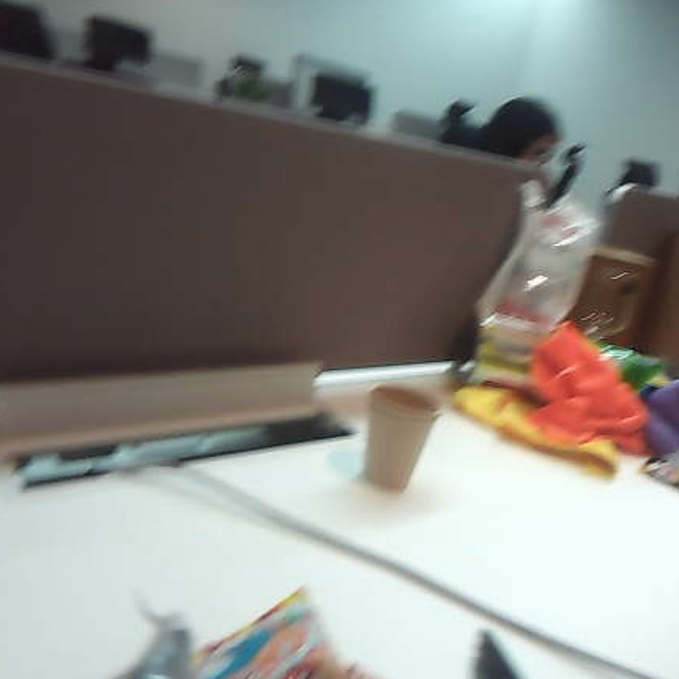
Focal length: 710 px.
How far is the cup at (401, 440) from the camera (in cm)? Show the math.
Actual size ≈ 11.0 cm
Endpoints: (398, 490), (405, 388)
Apparent size = √((405 - 398)² + (490 - 388)²) = 102 px
Depth = focal length × actual size / apparent size = 710 × 11.0 / 102 = 76.6 cm
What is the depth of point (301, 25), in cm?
352.6
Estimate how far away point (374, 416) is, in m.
0.739
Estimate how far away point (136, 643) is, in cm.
48.9
